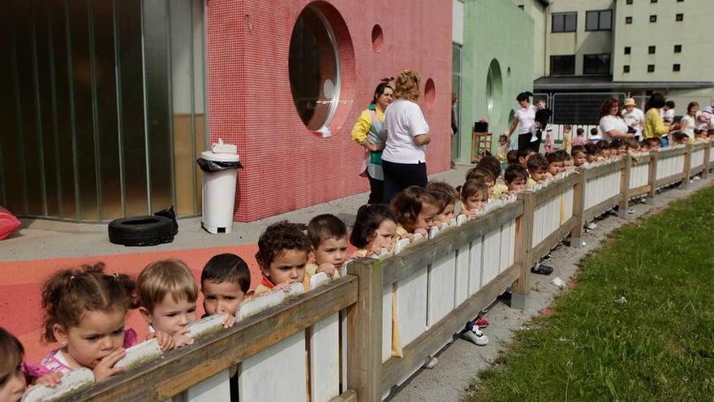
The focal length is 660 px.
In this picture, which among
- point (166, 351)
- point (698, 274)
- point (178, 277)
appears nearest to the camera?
point (166, 351)

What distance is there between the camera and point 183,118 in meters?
8.71

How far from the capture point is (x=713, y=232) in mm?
8961

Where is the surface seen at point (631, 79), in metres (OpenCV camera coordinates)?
(21.79, -9.59, 52.28)

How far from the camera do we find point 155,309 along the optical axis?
301 centimetres

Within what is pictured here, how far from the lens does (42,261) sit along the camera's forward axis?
6730 mm

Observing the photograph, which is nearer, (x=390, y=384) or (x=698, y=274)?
(x=390, y=384)

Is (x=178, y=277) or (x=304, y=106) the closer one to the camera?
(x=178, y=277)

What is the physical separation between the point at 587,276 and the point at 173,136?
5377 mm

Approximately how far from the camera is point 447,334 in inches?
170

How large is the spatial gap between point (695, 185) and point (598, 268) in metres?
9.97

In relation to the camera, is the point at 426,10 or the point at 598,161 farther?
the point at 426,10

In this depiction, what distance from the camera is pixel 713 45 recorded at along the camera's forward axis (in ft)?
164

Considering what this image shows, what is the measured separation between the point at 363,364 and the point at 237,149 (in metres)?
6.00

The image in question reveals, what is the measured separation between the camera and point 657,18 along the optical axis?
51.5 m

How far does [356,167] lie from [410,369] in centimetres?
832

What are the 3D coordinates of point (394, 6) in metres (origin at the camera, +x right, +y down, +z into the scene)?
(0.76, -3.92, 13.30)

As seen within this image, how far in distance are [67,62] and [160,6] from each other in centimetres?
138

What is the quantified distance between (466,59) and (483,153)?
2.83 meters

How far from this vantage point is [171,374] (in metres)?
2.09

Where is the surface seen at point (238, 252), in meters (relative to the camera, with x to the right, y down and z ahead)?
(-1.27, 0.56, 7.10)

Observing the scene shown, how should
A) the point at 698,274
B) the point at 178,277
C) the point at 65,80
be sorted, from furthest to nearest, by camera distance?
the point at 65,80 > the point at 698,274 > the point at 178,277

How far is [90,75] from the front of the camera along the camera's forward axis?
27.1 feet
